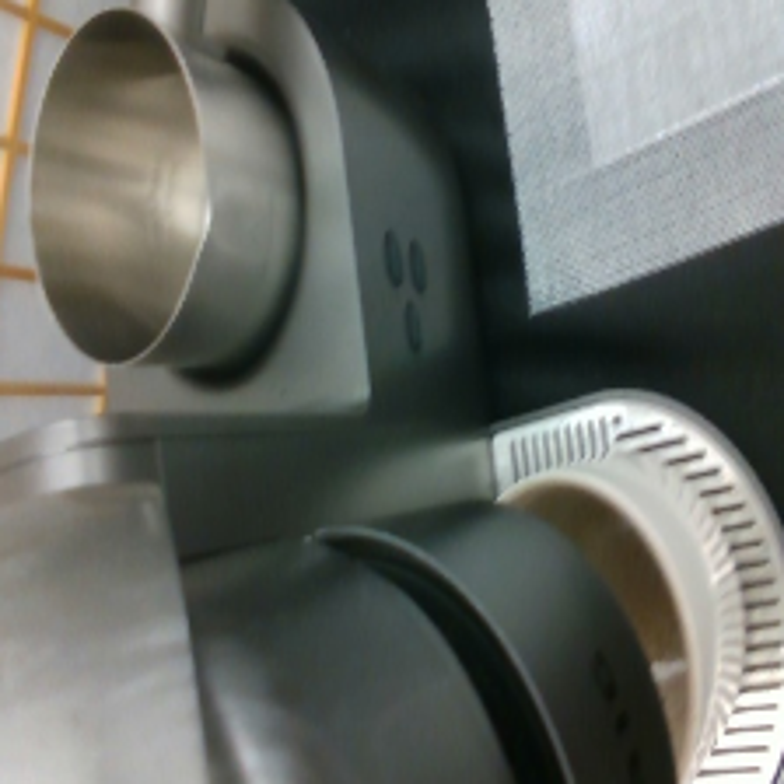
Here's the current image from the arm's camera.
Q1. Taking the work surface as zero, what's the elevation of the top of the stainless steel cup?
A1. 182 mm

